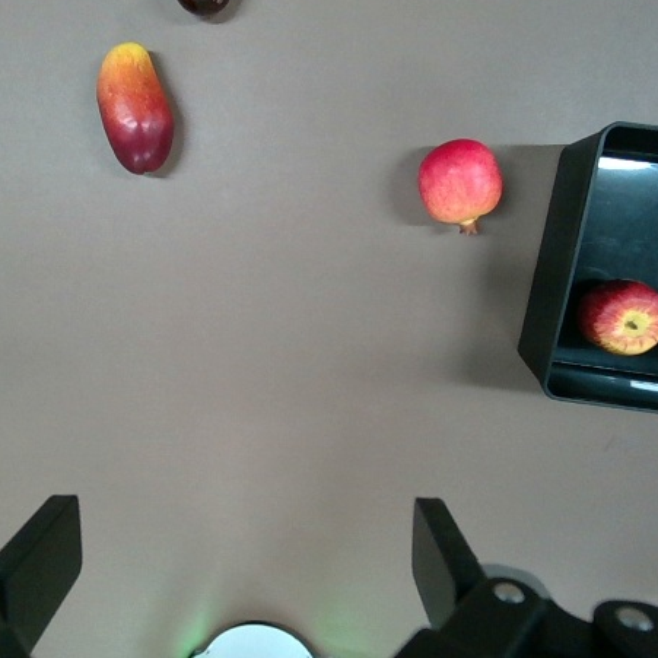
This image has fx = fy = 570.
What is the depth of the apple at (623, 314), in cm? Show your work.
Real span ≈ 6.9 cm
Endpoints: (623, 282), (623, 355)
Span in pixels = 355 - 282 = 73 px
Distance from the camera = focal length * real span / span in pixels = 570 * 6.9 / 73 = 53.9 cm
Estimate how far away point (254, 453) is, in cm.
65.3
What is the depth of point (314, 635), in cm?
69.9
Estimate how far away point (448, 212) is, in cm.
52.1
